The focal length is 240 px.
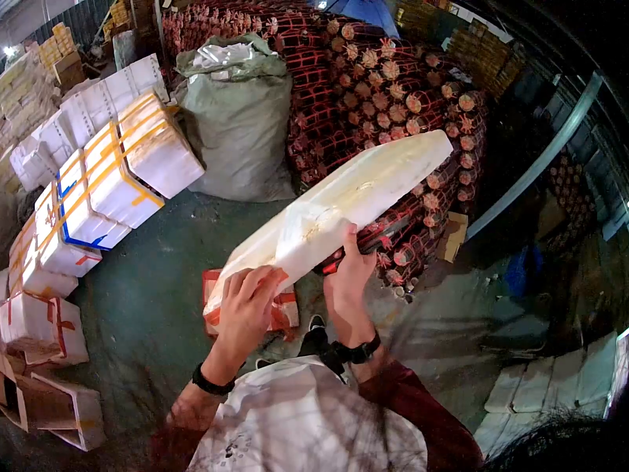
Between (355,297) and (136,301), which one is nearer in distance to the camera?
(355,297)

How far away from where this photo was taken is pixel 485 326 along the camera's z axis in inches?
61.41

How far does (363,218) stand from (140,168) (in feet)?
3.94

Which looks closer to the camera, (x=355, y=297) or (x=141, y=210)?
(x=355, y=297)

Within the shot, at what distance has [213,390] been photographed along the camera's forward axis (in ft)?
1.00

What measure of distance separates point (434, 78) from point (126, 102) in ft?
7.81

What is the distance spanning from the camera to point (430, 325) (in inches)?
60.49

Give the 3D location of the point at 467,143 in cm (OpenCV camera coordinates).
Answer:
(120.4, -69.7, 150.1)

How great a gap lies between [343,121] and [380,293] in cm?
146.1

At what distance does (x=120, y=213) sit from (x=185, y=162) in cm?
53.3

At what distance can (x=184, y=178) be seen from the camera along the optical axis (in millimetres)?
1285

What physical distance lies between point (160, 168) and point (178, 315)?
3.289 ft

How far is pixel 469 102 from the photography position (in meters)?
1.37

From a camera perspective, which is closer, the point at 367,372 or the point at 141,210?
the point at 367,372

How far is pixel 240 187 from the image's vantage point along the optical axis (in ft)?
5.11

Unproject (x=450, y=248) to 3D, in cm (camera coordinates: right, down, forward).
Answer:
(113.4, 10.7, 178.5)

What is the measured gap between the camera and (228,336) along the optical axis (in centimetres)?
31.7

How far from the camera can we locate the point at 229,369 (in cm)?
31.1

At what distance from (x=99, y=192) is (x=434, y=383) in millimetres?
2376

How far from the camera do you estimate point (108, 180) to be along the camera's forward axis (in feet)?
3.01

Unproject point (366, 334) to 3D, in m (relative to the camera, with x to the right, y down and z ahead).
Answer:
(0.089, 0.162, 0.370)
